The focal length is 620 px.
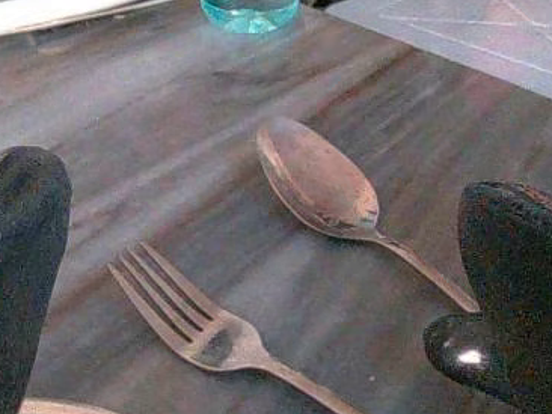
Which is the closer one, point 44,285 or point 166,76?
point 44,285

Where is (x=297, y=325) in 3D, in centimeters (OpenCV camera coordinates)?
(0.7, 4.1, 21.9)

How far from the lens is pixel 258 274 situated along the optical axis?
23.7 cm

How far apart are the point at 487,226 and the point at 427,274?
0.147m

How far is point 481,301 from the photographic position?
103 millimetres

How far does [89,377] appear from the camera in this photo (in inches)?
7.66

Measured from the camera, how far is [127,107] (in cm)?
32.7

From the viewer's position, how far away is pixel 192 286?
0.229m

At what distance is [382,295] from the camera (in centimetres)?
23.3

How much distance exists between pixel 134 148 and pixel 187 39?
5.18 inches

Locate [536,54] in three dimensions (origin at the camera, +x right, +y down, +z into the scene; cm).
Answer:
(17.1, -10.1, 41.1)

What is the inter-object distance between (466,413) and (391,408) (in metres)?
0.023

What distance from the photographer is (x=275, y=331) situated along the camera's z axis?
21.7 centimetres

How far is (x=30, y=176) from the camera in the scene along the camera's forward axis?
8.3 centimetres

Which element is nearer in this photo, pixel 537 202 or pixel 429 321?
pixel 537 202

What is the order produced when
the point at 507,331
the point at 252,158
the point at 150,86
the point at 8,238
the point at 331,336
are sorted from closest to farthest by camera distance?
the point at 8,238, the point at 507,331, the point at 331,336, the point at 252,158, the point at 150,86

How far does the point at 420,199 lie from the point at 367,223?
36 millimetres

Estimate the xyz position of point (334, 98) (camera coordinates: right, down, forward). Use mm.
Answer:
(32, -62, 347)

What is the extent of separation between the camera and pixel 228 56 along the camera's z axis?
382 millimetres

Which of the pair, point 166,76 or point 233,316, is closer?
point 233,316

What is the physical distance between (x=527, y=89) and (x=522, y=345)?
314 millimetres

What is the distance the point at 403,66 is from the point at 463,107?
0.054m

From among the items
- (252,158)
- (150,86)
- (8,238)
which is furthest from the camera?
(150,86)
